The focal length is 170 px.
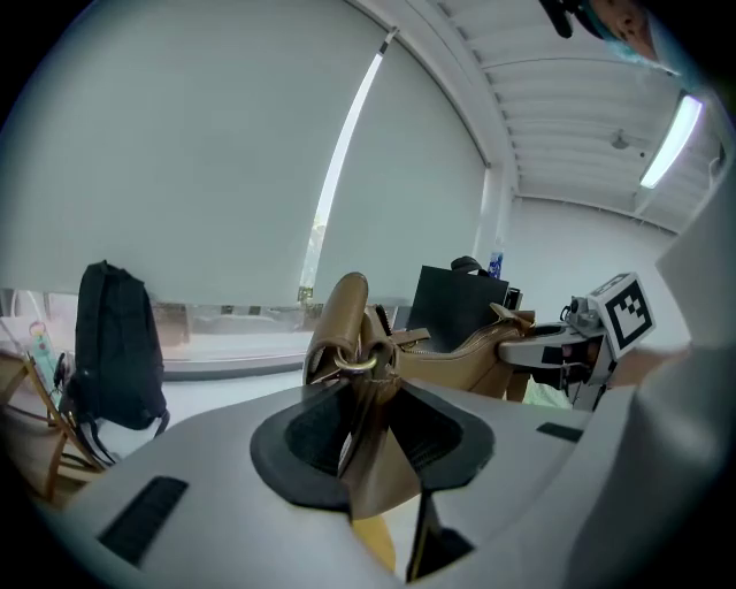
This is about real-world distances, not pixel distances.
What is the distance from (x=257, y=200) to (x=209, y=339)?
2.361 feet

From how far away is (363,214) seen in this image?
75.7 cm

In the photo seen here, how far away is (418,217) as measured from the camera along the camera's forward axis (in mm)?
1002

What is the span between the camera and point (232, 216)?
0.450 meters

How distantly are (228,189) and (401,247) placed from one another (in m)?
0.861

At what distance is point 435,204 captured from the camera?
3.554 feet

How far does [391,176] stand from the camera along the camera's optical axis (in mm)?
790

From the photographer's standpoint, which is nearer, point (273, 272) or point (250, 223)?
point (250, 223)

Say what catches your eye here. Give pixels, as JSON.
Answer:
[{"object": "brass ring", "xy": [359, 367]}]

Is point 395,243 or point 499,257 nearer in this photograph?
point 499,257

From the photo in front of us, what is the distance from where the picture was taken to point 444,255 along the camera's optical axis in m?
1.338

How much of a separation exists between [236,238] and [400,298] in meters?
0.926

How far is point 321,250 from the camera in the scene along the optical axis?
678mm

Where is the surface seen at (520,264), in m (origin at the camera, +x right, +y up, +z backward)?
(2.303, 0.434, -2.081)

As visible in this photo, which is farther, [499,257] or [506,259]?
[506,259]

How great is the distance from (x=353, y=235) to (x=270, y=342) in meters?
0.726

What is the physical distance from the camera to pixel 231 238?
47.1 cm

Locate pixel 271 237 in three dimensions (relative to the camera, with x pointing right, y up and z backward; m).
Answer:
(-0.345, 0.201, -0.564)
